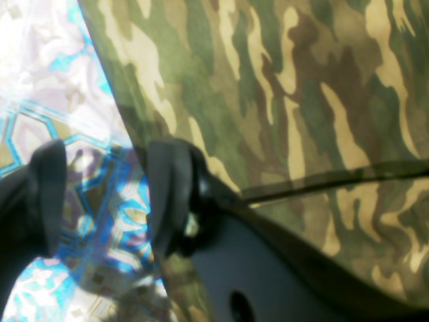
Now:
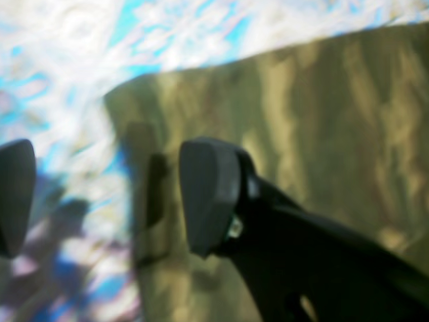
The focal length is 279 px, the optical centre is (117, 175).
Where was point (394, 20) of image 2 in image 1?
out of view
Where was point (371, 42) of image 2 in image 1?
out of view
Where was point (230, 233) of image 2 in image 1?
on the gripper
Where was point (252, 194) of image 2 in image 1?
on the gripper
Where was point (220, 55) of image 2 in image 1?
out of view
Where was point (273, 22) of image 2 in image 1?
out of view
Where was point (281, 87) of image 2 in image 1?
out of view
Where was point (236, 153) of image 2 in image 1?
on the gripper
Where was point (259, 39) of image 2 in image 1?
out of view
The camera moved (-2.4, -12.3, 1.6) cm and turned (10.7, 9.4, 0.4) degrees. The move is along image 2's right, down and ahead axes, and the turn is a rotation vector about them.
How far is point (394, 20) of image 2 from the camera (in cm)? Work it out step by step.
Match in image 1: out of view, so can't triangulate
Depth by eye ≈ 19.7 cm
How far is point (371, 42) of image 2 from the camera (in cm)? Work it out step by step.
Match in image 1: out of view, so can't triangulate
Depth by eye ≈ 19.5 cm
